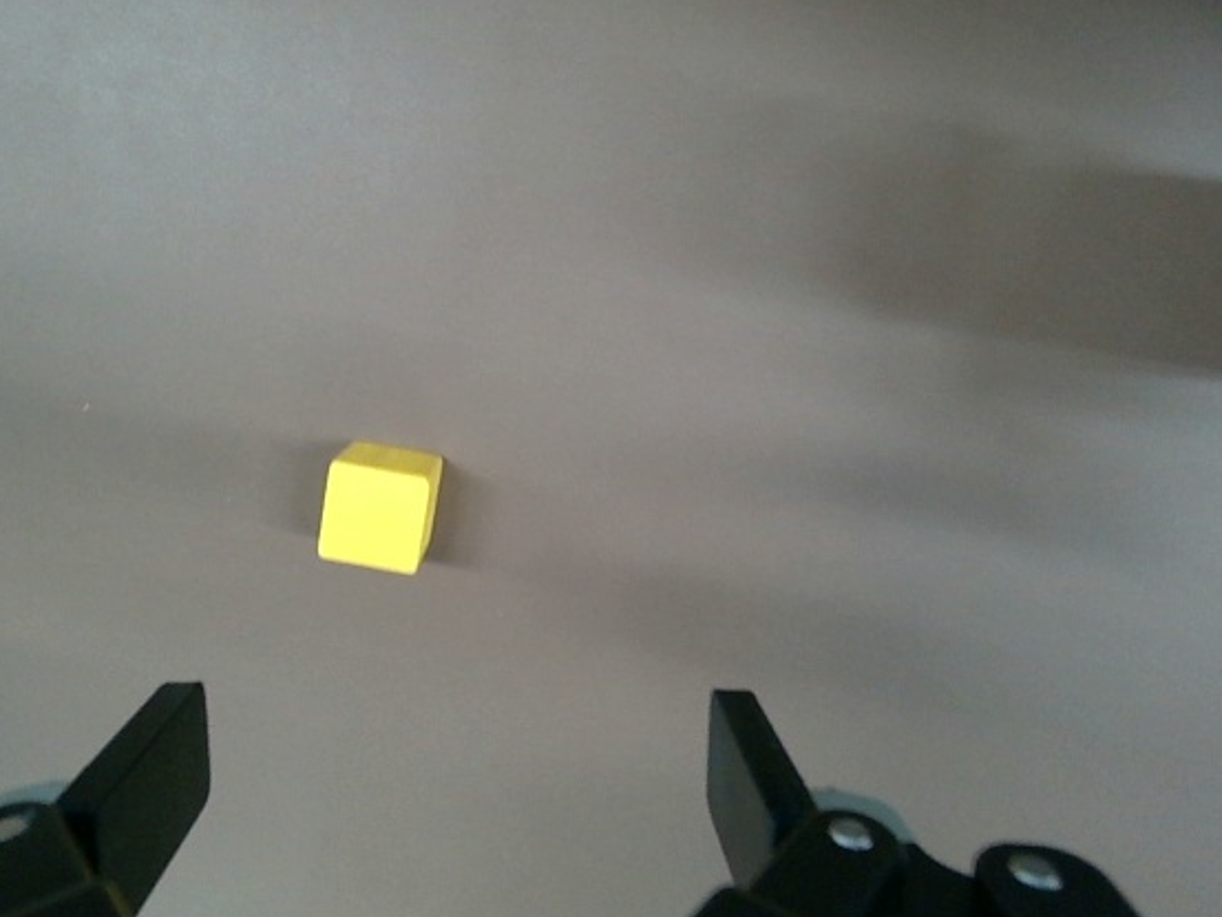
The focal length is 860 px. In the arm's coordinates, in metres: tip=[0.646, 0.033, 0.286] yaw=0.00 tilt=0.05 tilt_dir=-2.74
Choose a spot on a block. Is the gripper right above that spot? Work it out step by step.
Block: pixel (378, 509)
Going straight down, the gripper lands at: (524, 436)
Offset right in the image ≈ -0.069 m
Offset up in the image ≈ -0.026 m
Image right, in the arm's axes = (cos(yaw), sin(yaw)) = (cos(0.00), sin(0.00)) = (1.000, 0.000)
Image up, in the arm's axes = (-sin(yaw), cos(yaw)) = (0.000, 1.000)
Move = offset right · image right + offset up · image up = -0.069 · (1.000, 0.000) + (-0.026) · (0.000, 1.000) = (-0.069, -0.026) m
New position = tip + move = (0.646, 0.033) + (-0.069, -0.026) = (0.577, 0.007) m
Distance to move = √((-0.069)² + (-0.026)²) = 0.074 m
Lined up (within 0.02 m)? 0.074 ≥ 0.02, so no
